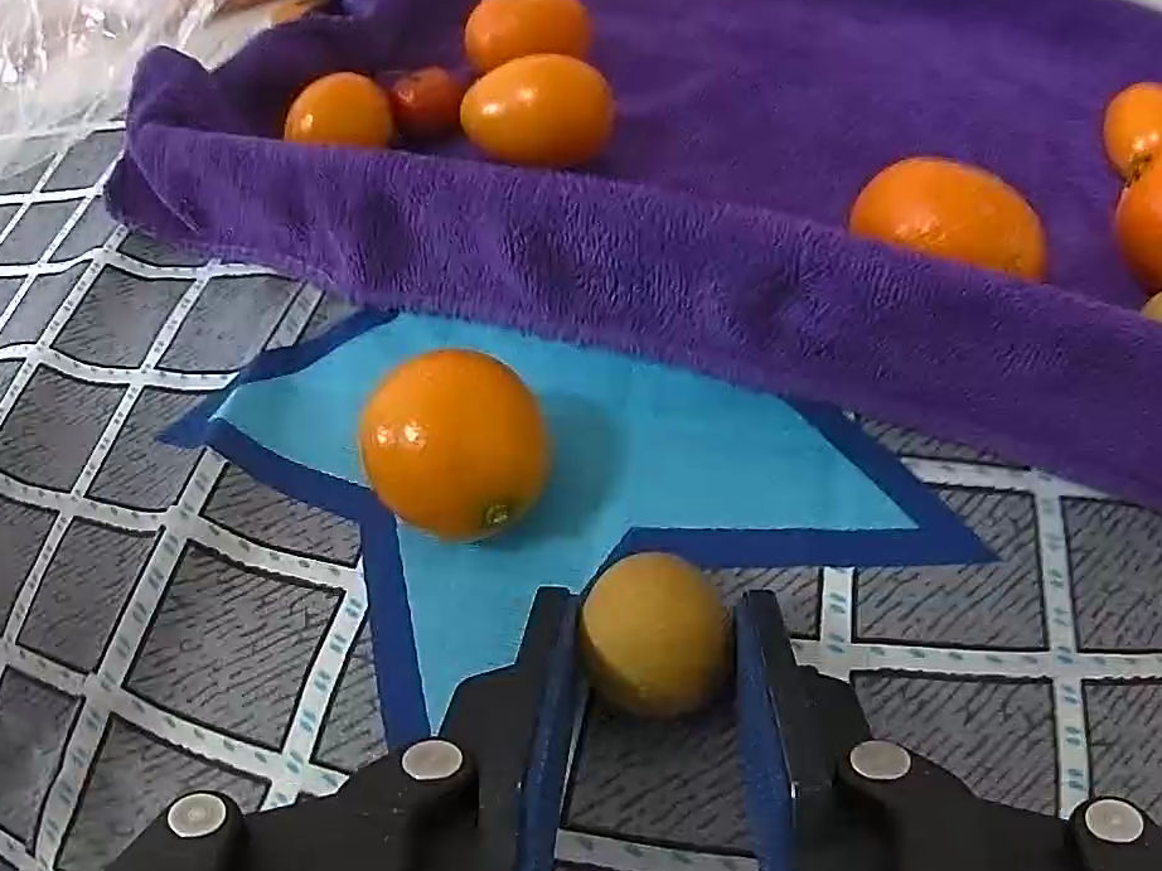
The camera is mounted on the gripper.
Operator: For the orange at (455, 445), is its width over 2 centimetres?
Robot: Yes.
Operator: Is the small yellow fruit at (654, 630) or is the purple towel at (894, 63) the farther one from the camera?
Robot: The purple towel.
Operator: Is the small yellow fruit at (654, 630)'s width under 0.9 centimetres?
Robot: No.
